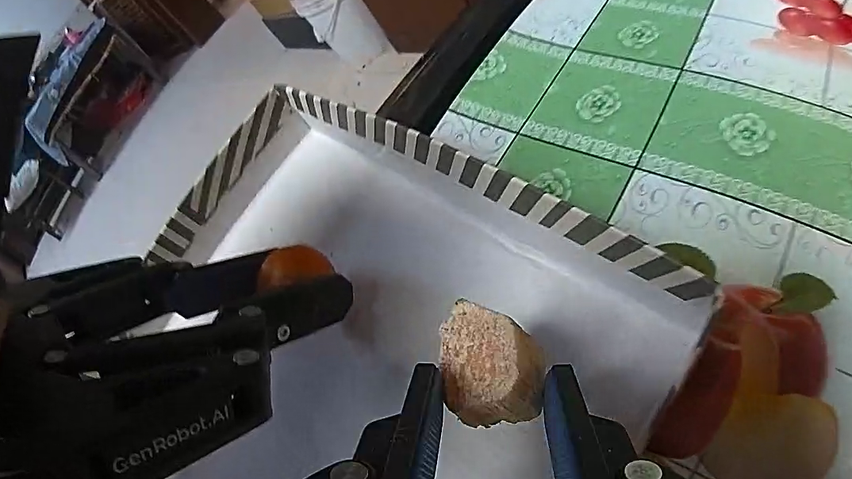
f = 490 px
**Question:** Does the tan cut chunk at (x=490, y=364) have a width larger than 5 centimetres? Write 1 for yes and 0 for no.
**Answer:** 0

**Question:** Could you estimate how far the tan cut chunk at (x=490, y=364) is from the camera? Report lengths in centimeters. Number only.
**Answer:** 12.1

